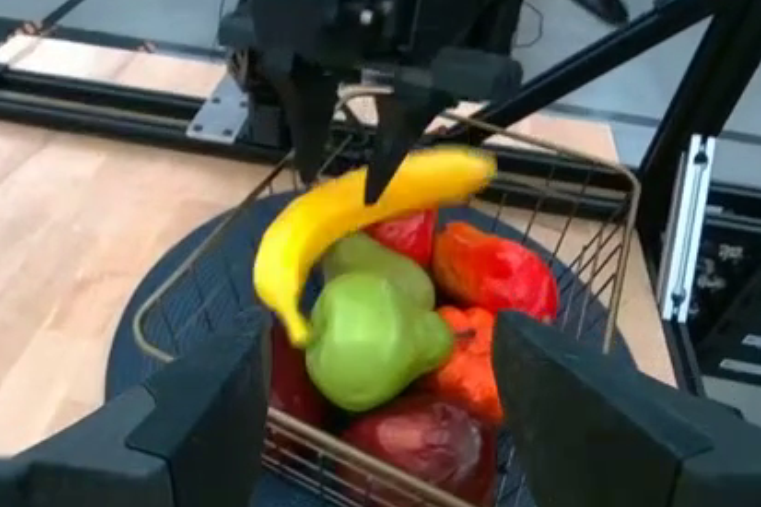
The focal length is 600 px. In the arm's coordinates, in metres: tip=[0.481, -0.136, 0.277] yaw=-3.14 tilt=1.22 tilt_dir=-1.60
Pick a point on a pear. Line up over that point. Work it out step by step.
Pear: at (365, 332)
Spot straight below the gripper: below the image
Error right in the image ~ 0.023 m
Error up in the image ~ 0.136 m
Image right, in the arm's axes = (cos(yaw), sin(yaw)) = (cos(-3.14), sin(-3.14)) = (-1.000, -0.002)
Image up, in the arm's axes = (-sin(yaw), cos(yaw)) = (0.002, -1.000)
Move = error right * image right + error up * image up = 0.023 * (-1.000, -0.002) + 0.136 * (0.002, -1.000) = (-0.023, -0.136) m
New position = tip + move = (0.481, -0.136) + (-0.023, -0.136) = (0.458, -0.272) m
Length of the move = sqrt((-0.023)**2 + (-0.136)**2) = 0.138 m
Lined up before moving (within 0.02 m)? 0.138 >= 0.02, so no
